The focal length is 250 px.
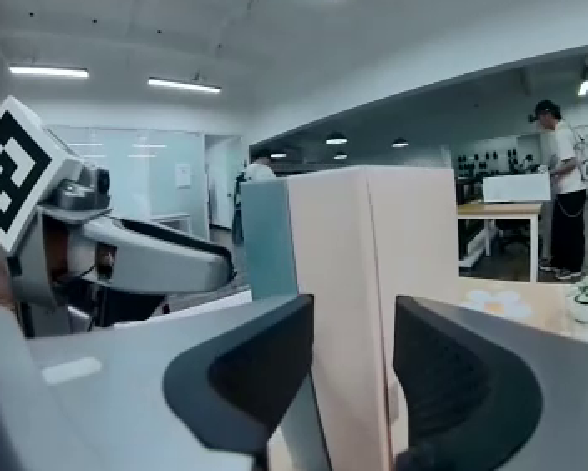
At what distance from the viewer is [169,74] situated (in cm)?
429.4

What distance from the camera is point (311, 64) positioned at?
3538mm

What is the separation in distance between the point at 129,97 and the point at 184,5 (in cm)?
225.0

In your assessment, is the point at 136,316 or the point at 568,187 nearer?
the point at 136,316

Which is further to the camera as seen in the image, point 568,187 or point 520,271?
point 520,271

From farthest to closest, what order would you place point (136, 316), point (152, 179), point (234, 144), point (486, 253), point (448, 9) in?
1. point (234, 144)
2. point (152, 179)
3. point (486, 253)
4. point (448, 9)
5. point (136, 316)

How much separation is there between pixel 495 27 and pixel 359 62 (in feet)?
5.926

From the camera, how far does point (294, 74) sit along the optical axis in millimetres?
3941

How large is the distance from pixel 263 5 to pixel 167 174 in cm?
348.4

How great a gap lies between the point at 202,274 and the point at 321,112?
3.938m

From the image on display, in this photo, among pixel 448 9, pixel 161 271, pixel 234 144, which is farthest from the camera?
pixel 234 144

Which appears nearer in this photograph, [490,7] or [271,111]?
[490,7]

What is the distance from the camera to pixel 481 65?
161.9cm

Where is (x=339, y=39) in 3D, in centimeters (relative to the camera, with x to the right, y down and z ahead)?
(56.0, -286.0, 294.9)

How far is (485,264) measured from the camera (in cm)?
230.7

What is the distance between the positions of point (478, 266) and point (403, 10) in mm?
3203

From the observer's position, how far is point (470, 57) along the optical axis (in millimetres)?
1677

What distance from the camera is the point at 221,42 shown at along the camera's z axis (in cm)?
357.5

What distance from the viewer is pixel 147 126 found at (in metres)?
4.417

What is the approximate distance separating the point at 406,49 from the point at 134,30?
13.574 feet

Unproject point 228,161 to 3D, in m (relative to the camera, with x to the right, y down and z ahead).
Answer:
(-1.544, -1.630, 5.646)

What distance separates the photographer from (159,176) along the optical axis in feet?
15.430

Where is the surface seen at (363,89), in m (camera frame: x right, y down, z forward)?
(0.861, -1.910, 2.850)
